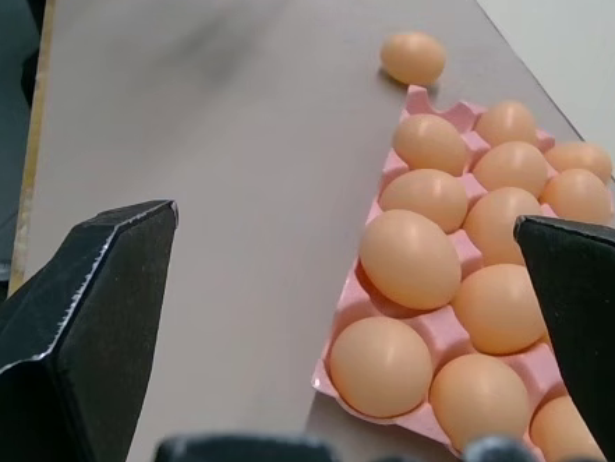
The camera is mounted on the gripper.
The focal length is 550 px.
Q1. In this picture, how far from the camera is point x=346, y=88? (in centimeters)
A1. Close to 38.9 cm.

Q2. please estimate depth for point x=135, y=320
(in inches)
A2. Maybe 3.1 in.

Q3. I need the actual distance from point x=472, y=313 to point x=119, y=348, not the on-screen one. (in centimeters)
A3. Close to 20.1 cm.

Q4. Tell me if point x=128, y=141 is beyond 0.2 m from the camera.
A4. Yes

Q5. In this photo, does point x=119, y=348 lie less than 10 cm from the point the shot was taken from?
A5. Yes

